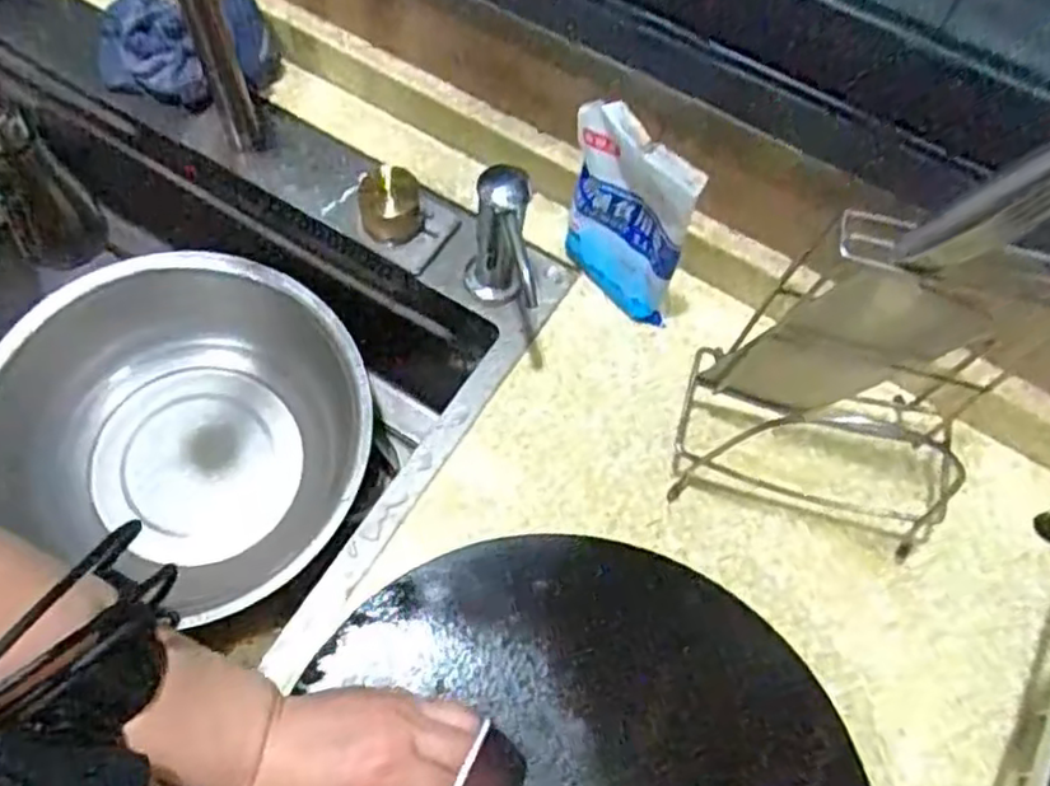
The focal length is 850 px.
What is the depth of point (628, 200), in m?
0.573
